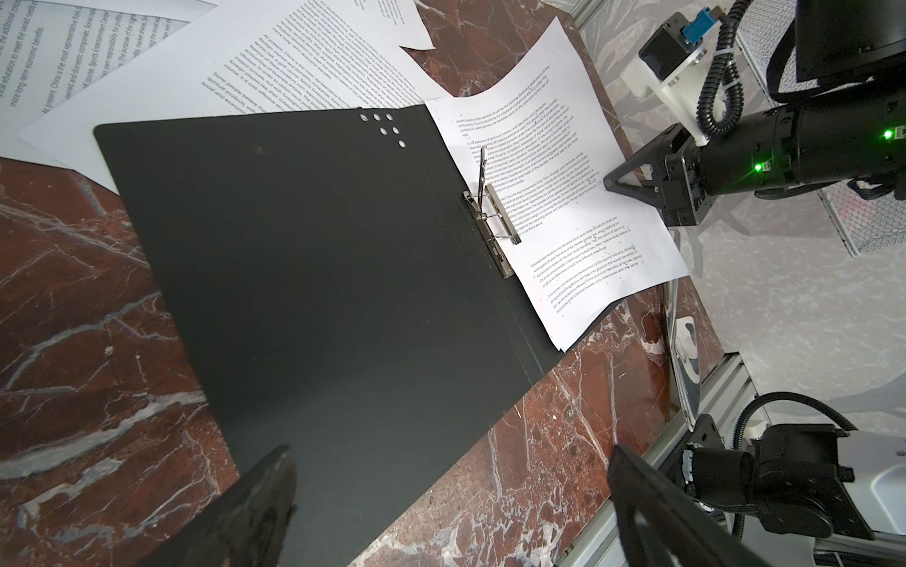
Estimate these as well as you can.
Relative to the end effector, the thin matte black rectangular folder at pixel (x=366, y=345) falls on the left.
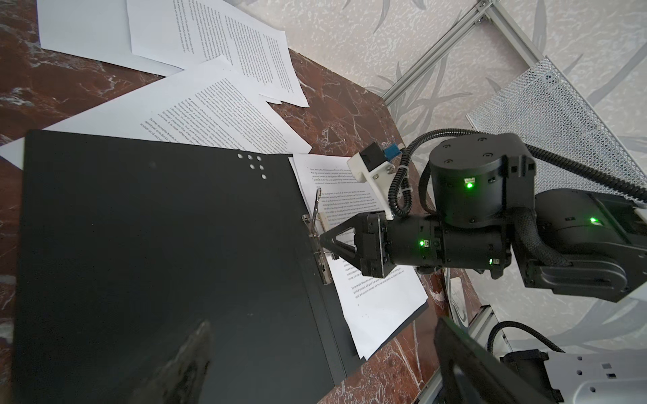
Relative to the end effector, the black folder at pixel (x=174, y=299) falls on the left.
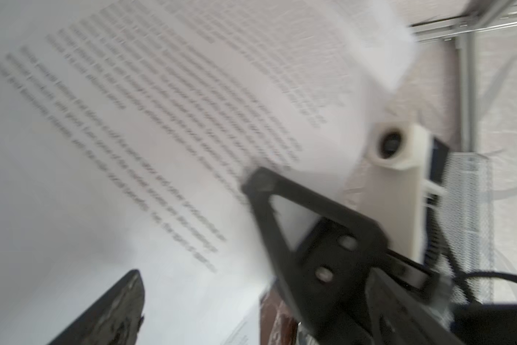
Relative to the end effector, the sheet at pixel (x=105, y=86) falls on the left.
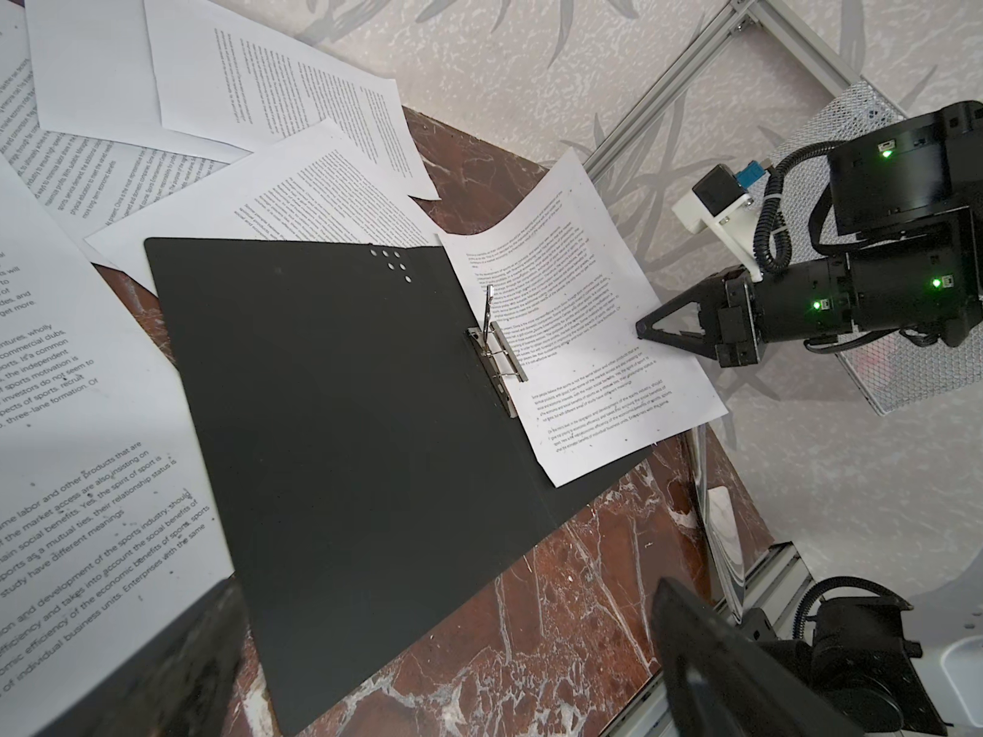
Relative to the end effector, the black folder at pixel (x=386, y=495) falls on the left.
